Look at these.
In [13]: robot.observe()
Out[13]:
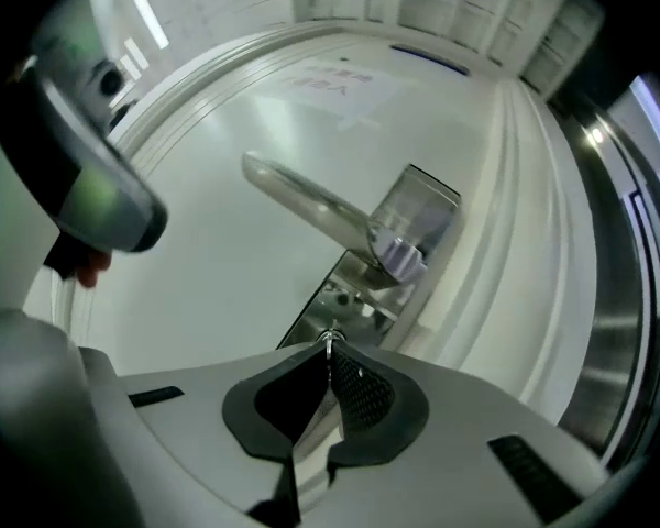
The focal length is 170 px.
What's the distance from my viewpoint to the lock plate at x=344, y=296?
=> Approx. 12.9 cm
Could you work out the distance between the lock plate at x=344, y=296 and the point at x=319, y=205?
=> Approx. 7.4 cm
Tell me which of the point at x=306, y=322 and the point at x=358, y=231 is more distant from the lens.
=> The point at x=306, y=322
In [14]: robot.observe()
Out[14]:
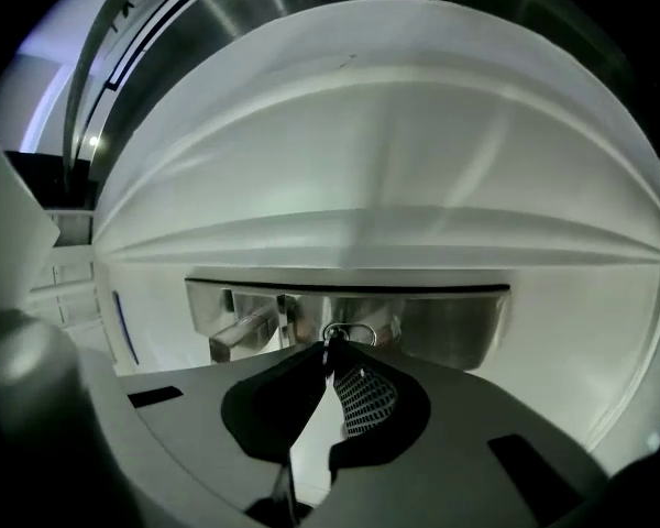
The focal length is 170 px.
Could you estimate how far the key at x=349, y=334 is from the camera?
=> Approx. 12.8 cm
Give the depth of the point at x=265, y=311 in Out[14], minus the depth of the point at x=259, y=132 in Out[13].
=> -6.9 cm
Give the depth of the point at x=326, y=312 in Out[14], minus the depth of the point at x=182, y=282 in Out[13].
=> -3.9 cm
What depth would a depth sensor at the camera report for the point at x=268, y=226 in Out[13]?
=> Approx. 16.3 cm
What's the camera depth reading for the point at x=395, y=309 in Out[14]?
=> Approx. 11.1 cm
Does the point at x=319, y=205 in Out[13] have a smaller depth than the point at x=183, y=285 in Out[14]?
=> Yes
